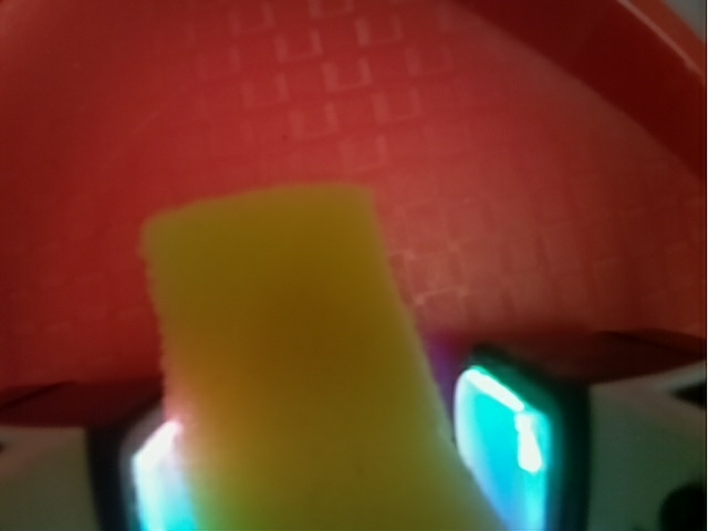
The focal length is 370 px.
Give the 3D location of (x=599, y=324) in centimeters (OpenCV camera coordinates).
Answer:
(5.5, 1.1, 7.3)

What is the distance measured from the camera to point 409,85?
76 mm

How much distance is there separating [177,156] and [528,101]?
0.08m

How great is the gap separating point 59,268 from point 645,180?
0.13 m

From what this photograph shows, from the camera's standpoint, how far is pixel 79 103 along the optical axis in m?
0.08

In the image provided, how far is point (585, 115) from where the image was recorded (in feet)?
0.24

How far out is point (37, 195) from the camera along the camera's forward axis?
2.98 inches

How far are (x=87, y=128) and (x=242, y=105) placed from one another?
0.115 ft

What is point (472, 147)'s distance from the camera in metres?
0.07

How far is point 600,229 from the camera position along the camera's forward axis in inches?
2.90

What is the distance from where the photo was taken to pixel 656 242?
72 millimetres

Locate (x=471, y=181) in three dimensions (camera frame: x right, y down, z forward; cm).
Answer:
(2.8, -1.8, 7.5)

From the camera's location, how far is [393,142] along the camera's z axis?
0.08 metres

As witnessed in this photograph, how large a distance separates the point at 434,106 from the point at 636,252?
5.3cm
